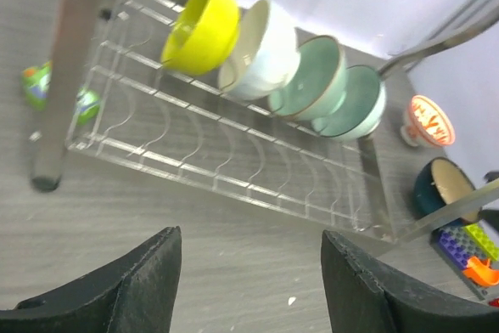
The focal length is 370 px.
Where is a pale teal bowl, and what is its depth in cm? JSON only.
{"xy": [320, 95], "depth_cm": 42.9}
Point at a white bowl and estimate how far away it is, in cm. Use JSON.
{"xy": [260, 67], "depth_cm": 39.4}
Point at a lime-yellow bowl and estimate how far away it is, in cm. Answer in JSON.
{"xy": [204, 31], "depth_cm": 36.3}
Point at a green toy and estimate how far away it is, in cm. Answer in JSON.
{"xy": [37, 74], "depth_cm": 36.1}
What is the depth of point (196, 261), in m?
0.377
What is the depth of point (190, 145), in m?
0.443
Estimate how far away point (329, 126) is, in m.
0.505
